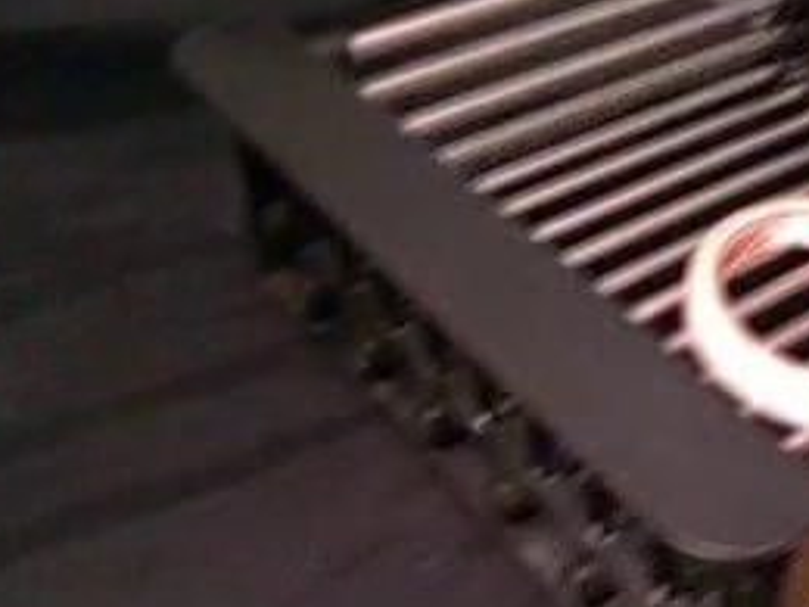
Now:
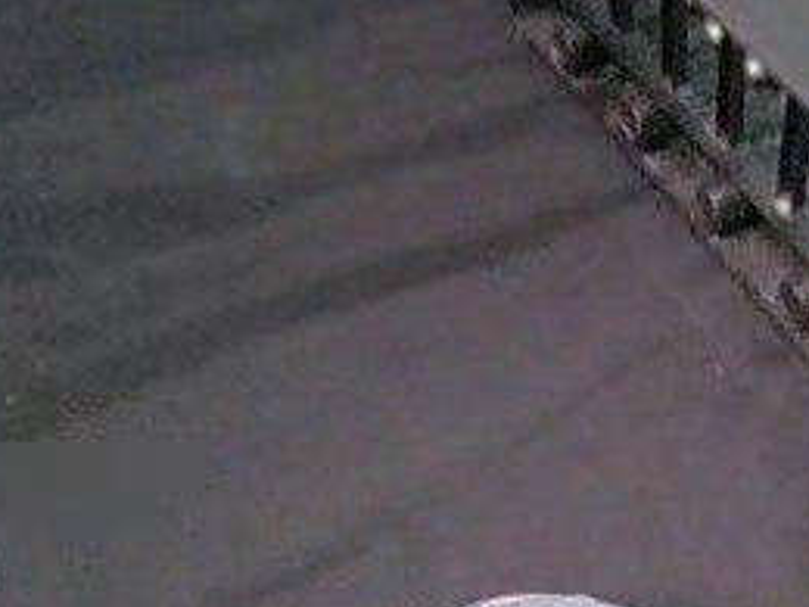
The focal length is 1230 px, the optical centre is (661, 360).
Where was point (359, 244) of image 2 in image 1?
[114, 474]
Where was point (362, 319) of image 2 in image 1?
[114, 539]
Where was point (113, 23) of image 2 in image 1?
out of view
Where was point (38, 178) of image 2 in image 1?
out of view
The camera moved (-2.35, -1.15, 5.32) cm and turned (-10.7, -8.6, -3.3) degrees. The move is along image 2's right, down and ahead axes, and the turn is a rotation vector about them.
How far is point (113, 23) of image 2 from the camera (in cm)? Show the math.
Match in image 1: out of view, so can't triangulate
Estimated depth ≈ 33.3 cm
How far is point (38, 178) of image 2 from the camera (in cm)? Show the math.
Match in image 1: out of view, so can't triangulate
Estimated depth ≈ 29.7 cm
